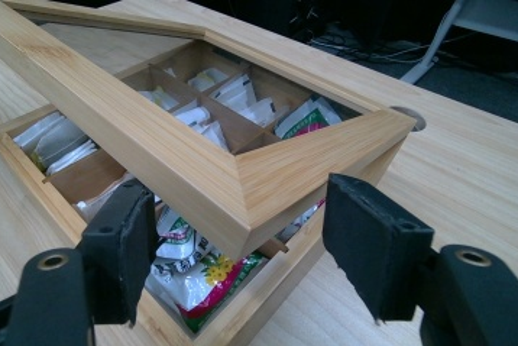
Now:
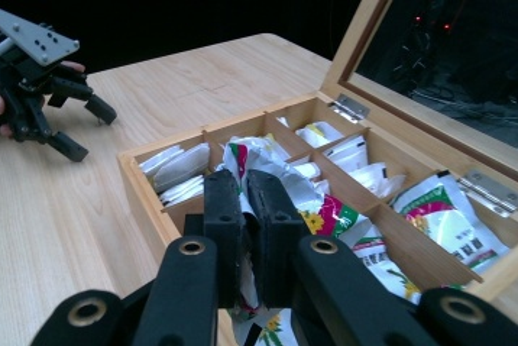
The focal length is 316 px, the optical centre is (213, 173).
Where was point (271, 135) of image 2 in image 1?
[160, 87]
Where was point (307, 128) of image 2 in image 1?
[198, 77]
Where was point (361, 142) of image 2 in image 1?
[246, 80]
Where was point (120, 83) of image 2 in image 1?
out of view
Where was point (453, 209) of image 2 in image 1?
[327, 125]
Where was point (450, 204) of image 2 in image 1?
[325, 123]
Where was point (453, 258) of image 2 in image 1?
hidden
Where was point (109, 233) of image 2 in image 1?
[2, 222]
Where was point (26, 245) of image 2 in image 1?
out of view
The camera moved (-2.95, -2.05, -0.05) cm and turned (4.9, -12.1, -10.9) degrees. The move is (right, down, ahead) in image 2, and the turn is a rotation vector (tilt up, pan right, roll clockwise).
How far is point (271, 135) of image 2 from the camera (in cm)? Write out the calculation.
Match in image 1: (160, 87)
Lens distortion: small
Without the rotation = (160, 87) rotated by (-4.9, 12.1, 10.9) degrees = (241, 114)
Shift in x = 241 - 271 = -30 px
Pixels from centre = 241 - 213 = 28 px
Depth = (focal length * move right - pixels from centre * move ahead) / shift = (316 * (-2.95) - 28 * (-0.05)) / (-30) = (-932.2 - (-1.4)) / (-30) = -930.8 / (-30) = 31.0 cm
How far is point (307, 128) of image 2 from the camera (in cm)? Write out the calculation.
Match in image 1: (198, 77)
Lens distortion: small
Without the rotation = (198, 77) rotated by (-4.9, 12.1, 10.9) degrees = (280, 110)
Shift in x = 280 - 307 = -27 px
Pixels from centre = 280 - 213 = 67 px
Depth = (focal length * move right - pixels from centre * move ahead) / shift = (316 * (-2.95) - 67 * (-0.05)) / (-27) = (-932.2 - (-3.35)) / (-27) = -928.85 / (-27) = 34.4 cm
